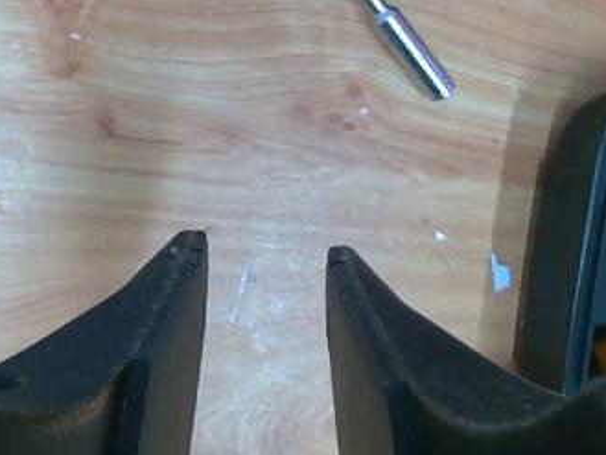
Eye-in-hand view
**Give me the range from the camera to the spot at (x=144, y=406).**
8.1 cm

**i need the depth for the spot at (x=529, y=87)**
25.0 cm

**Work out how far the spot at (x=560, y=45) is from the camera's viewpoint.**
25.1 cm

